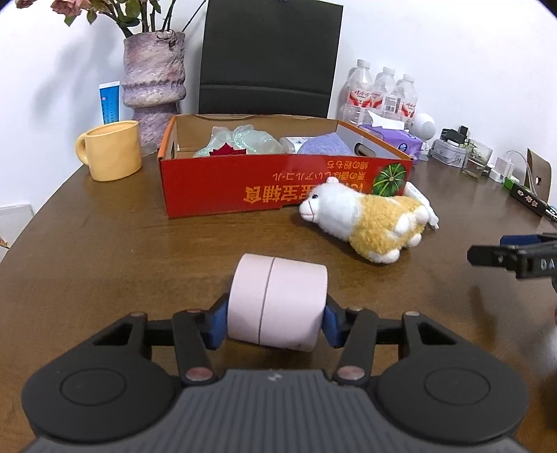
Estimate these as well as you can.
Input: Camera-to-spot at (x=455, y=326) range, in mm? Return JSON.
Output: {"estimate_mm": 182}
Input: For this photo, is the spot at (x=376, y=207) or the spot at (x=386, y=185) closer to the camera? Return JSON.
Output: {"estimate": "spot at (x=376, y=207)"}
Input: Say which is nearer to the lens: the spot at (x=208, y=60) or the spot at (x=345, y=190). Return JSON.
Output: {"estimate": "spot at (x=345, y=190)"}
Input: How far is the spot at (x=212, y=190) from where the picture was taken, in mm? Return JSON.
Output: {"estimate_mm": 266}
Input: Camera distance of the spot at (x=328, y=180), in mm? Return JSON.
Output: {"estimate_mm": 293}
